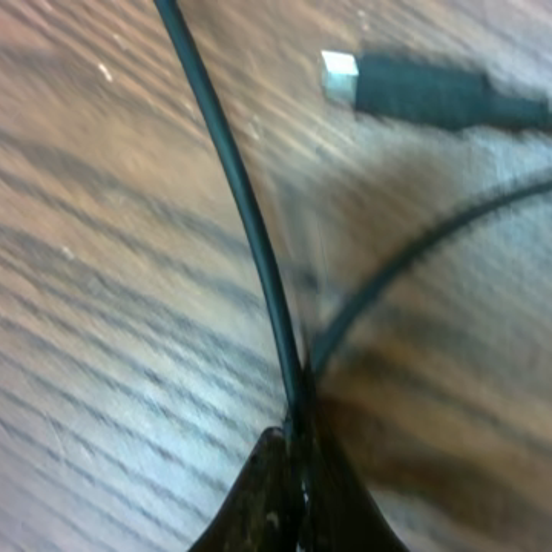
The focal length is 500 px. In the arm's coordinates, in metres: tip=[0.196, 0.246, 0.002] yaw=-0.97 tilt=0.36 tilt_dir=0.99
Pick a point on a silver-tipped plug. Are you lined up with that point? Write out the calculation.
Silver-tipped plug: at (341, 71)
Going straight down, the gripper lands at: (318, 431)
Offset right in the image ≈ 0.004 m
Offset up in the image ≈ 0.075 m
Image right, in the arm's axes = (cos(yaw), sin(yaw)) = (cos(-0.97), sin(-0.97)) = (0.565, -0.825)
Image up, in the arm's axes = (-sin(yaw), cos(yaw)) = (0.825, 0.565)
Move = offset right × image right + offset up × image up = 0.004 × (0.565, -0.825) + 0.075 × (0.825, 0.565) = (0.064, 0.039) m
New position = tip + move = (0.196, 0.246) + (0.064, 0.039) = (0.260, 0.285) m
Length of the move = √(0.064² + 0.039²) = 0.075 m
Lined up (within 0.02 m)? 0.075 ≥ 0.02, so no
